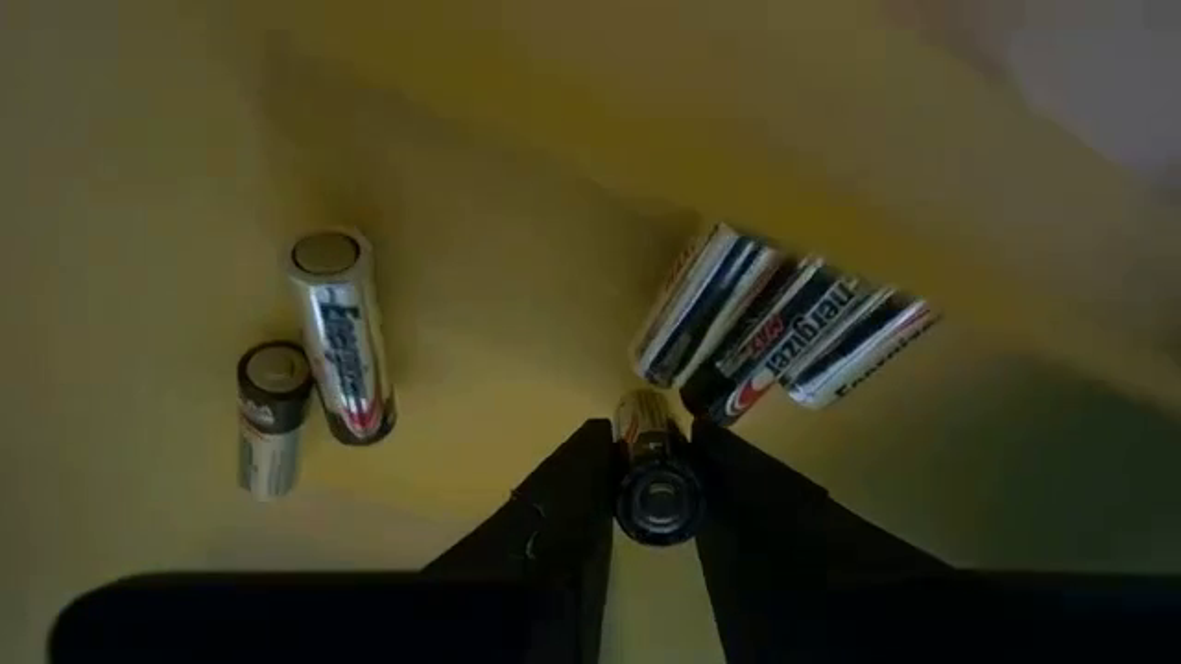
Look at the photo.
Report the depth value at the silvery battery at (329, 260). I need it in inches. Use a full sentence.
The silvery battery at (329, 260) has a depth from the camera of 3.9 in.
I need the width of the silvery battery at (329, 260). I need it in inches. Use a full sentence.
The silvery battery at (329, 260) is roughly 0.5 in across.
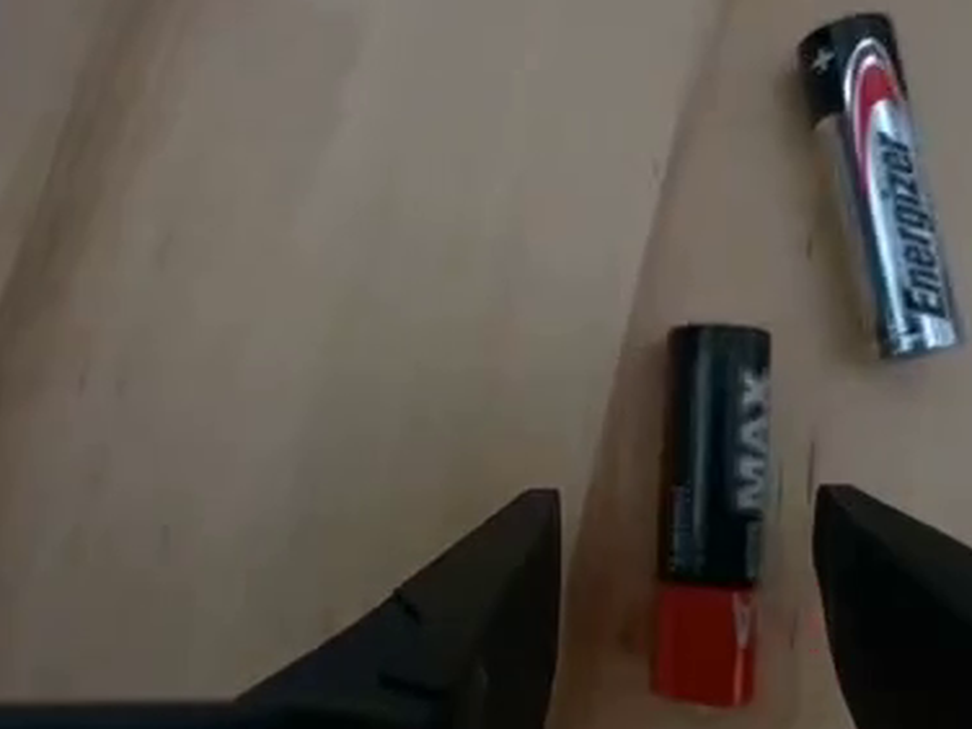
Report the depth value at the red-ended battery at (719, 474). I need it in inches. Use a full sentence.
The red-ended battery at (719, 474) has a depth from the camera of 4.4 in.
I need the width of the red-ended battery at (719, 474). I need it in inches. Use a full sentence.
The red-ended battery at (719, 474) is roughly 0.6 in across.
